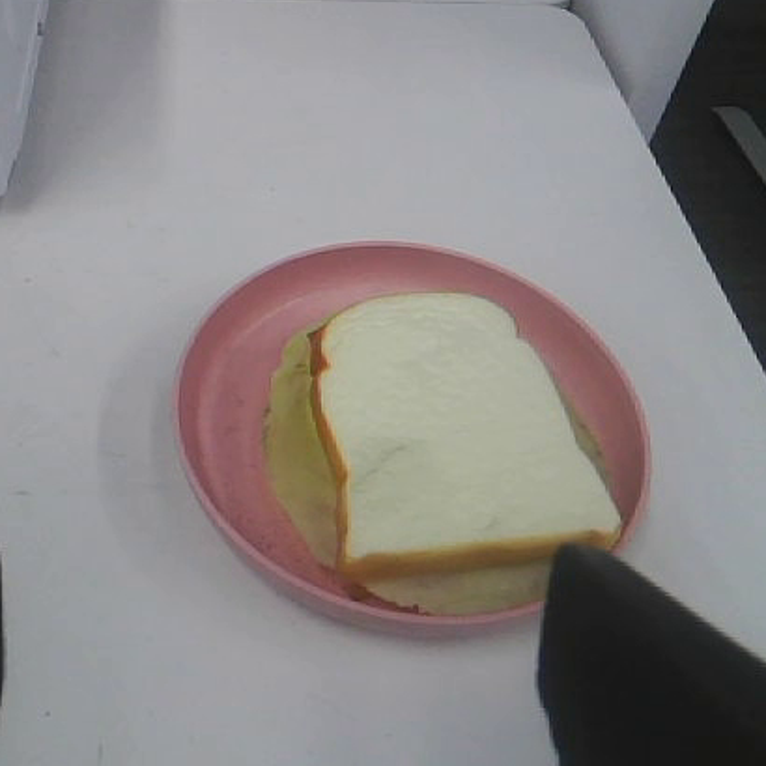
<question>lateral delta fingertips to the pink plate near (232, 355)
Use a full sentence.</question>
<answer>Relative to the jaws, the side-to-side position of the pink plate near (232, 355) is 15 mm left.</answer>
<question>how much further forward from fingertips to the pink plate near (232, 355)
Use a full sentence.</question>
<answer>Only counting the approach direction, the pink plate near (232, 355) is forward of the fingertip plane by 322 mm.</answer>
